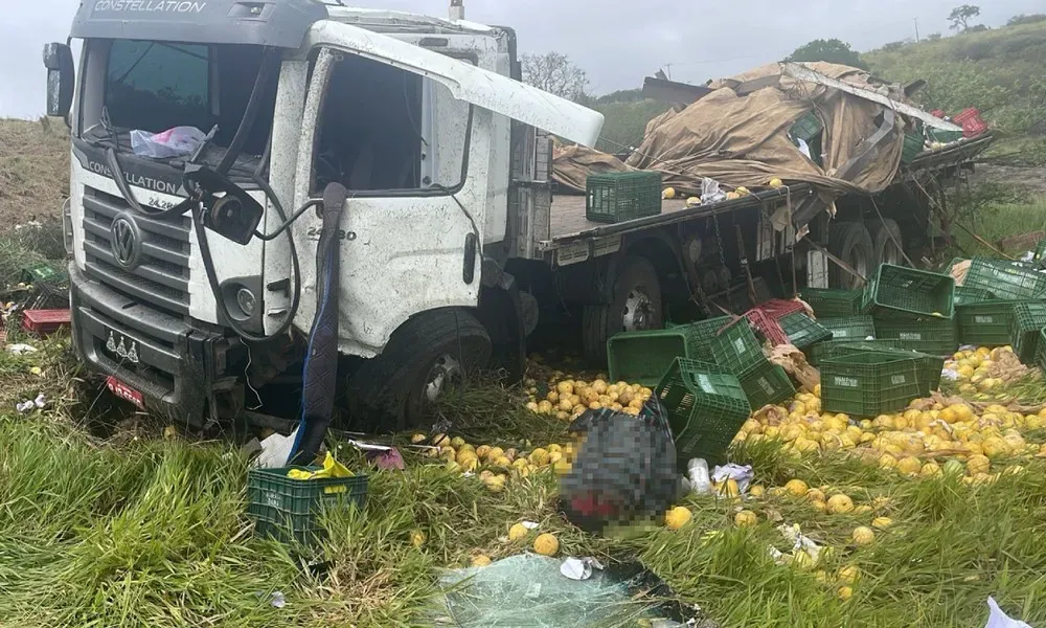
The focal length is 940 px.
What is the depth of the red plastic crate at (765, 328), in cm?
718.4
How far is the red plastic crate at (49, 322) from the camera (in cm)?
712.9
